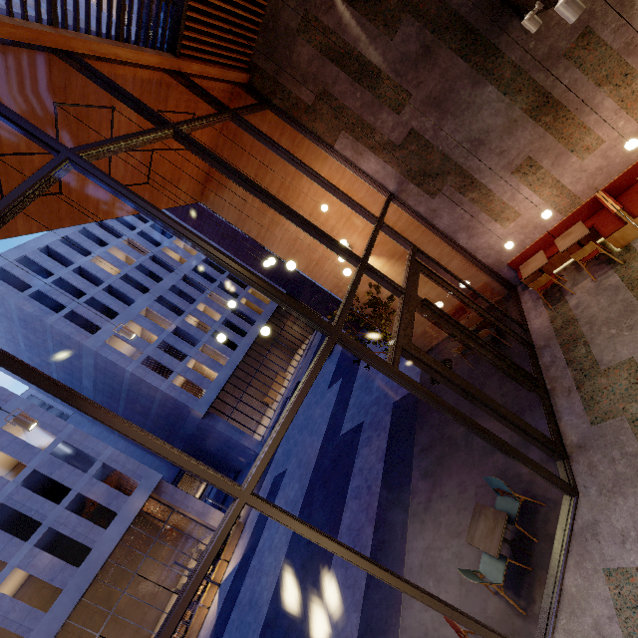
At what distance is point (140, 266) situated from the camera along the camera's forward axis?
3272cm

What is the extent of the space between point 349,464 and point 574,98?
12.8 metres

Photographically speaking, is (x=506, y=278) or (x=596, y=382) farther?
(x=506, y=278)

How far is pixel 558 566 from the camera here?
4.62 meters

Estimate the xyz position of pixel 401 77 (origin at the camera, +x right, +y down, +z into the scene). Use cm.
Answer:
(187, -549, 724)

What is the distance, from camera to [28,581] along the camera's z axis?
72.5 ft

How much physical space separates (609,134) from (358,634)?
12610mm

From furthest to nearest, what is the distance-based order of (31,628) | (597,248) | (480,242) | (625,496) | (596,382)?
(31,628)
(480,242)
(597,248)
(596,382)
(625,496)

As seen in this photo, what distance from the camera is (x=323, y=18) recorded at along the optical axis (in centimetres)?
702

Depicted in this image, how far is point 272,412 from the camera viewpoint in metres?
33.8

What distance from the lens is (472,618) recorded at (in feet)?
13.2

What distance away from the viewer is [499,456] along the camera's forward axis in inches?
259

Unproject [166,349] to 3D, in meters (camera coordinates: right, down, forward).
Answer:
(-15.49, 3.10, 32.50)

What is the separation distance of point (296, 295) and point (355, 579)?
664 inches

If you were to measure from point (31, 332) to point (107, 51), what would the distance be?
98.6ft

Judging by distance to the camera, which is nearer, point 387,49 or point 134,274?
point 387,49

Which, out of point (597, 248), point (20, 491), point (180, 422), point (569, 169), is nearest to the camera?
point (597, 248)

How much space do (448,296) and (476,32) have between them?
641cm

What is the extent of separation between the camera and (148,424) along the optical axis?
3145 cm

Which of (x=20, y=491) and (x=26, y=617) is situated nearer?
(x=26, y=617)

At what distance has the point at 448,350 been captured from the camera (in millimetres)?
10633

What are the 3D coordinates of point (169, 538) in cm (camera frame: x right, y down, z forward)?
(-1267, 1869, 2712)

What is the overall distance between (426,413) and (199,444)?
2723 centimetres
